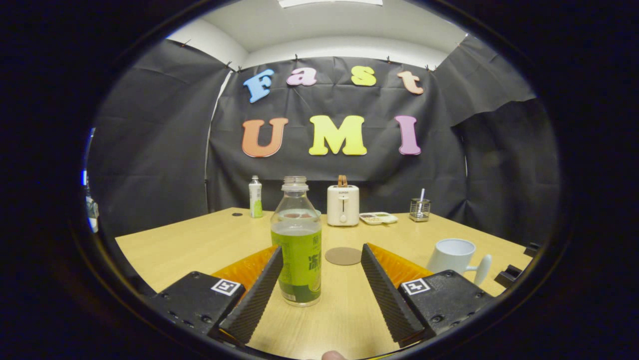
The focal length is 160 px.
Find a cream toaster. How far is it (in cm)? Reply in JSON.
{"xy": [343, 205], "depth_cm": 59.5}
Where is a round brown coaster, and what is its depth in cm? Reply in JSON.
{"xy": [343, 255], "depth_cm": 33.5}
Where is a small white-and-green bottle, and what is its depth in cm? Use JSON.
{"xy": [256, 197], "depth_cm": 68.3}
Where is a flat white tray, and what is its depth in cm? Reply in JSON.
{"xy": [379, 217], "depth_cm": 63.9}
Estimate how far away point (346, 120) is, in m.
0.916
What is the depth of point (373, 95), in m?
0.909
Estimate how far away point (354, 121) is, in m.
0.913
